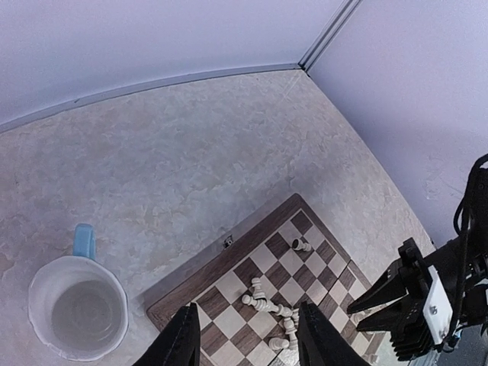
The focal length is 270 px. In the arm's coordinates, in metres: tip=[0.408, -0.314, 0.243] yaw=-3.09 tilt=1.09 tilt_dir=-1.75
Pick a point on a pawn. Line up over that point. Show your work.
Pawn: pixel (299, 244)
Going straight down, the gripper lands at: (165, 330)
Error right in the picture ~ 0.165 m
Error up in the picture ~ 0.121 m
Picture right, in the arm's axes = (cos(yaw), sin(yaw)) = (cos(-3.09), sin(-3.09)) = (-0.999, -0.052)
Picture up, in the arm's axes = (-sin(yaw), cos(yaw)) = (0.052, -0.999)
Move = error right * picture right + error up * picture up = 0.165 * (-0.999, -0.052) + 0.121 * (0.052, -0.999) = (-0.159, -0.129) m
New position = tip + move = (0.408, -0.314) + (-0.159, -0.129) = (0.249, -0.443) m
Distance to move = sqrt((-0.159)**2 + (-0.129)**2) = 0.205 m
Lined up to begin with (within 0.02 m)? 0.205 >= 0.02, so no
